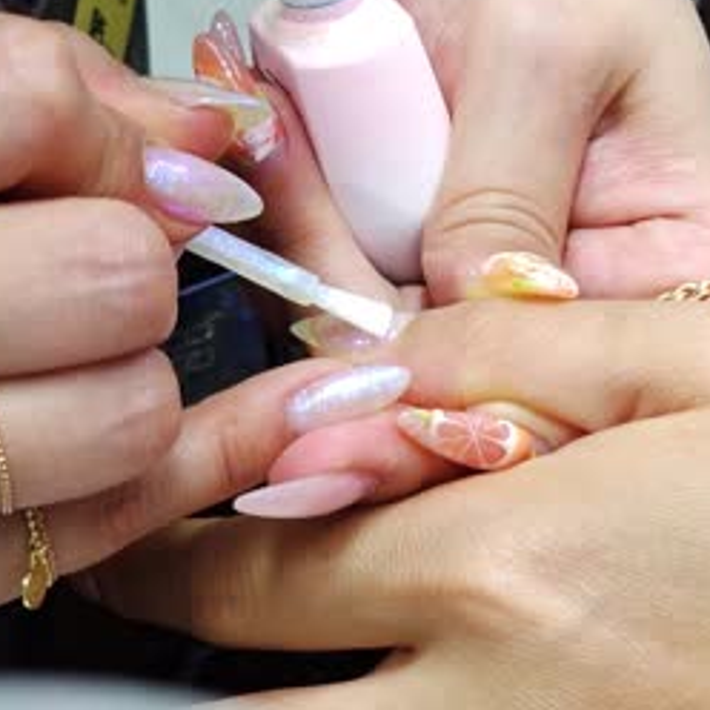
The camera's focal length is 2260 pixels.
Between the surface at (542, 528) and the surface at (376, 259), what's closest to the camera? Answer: the surface at (542, 528)
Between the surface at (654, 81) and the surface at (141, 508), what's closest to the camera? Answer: the surface at (141, 508)
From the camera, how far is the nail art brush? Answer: approximately 342 mm
